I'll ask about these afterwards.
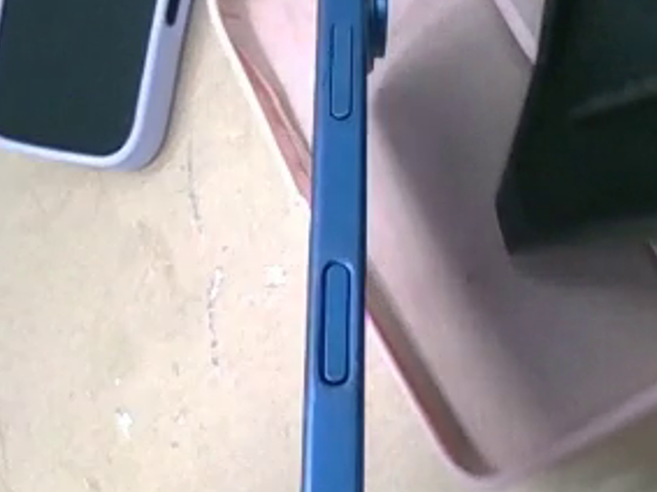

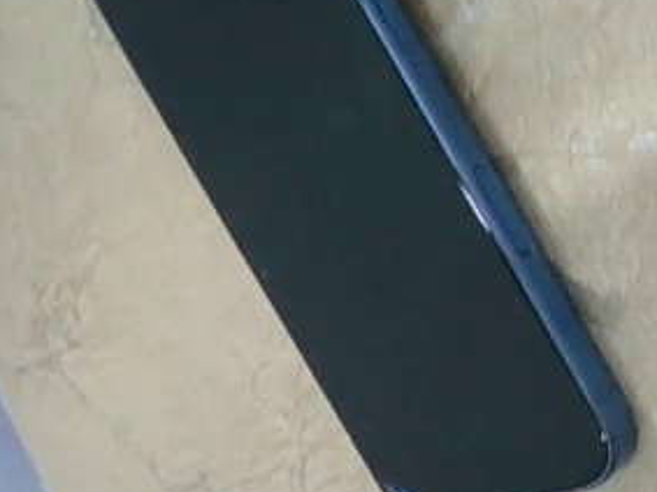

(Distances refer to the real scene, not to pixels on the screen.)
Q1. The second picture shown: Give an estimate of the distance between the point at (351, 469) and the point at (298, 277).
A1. 5.4 cm.

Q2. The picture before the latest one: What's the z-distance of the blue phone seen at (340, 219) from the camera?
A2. 12.8 cm.

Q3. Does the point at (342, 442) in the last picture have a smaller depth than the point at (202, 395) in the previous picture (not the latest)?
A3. Yep.

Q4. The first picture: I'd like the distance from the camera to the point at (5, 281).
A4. 34.5 cm.

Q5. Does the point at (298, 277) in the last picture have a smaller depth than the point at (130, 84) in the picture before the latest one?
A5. Yep.

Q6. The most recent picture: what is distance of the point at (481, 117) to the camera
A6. 17.3 cm.

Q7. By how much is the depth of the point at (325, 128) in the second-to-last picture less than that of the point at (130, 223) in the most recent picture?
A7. 14.0 cm.

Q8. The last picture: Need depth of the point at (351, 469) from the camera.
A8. 23.8 cm.

